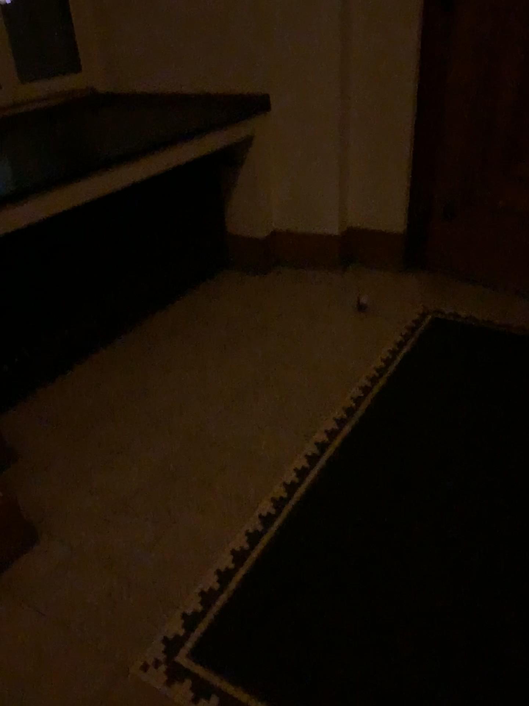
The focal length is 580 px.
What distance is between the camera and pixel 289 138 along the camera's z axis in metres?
3.16

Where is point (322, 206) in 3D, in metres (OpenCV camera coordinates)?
(0.33, -0.78, 3.30)

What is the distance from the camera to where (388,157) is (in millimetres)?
3139

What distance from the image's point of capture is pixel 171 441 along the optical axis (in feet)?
7.14

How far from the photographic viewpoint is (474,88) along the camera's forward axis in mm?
2760

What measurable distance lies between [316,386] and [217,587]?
3.29 feet

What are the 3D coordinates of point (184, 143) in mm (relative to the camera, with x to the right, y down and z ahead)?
(-357, -915, 2641)

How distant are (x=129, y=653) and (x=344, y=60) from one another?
277cm

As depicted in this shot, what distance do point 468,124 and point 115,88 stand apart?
197 cm

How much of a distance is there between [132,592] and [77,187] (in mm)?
1438

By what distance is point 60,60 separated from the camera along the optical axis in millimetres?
3396

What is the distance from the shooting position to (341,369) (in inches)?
98.9

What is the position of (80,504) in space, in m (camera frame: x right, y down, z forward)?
(-0.61, 0.53, 1.93)

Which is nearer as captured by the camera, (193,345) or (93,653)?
(93,653)

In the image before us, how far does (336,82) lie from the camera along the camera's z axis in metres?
2.97

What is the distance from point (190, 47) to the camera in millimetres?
3121

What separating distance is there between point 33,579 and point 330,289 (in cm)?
204

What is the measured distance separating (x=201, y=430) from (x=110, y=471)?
0.37 m

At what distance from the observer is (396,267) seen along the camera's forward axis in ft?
10.9
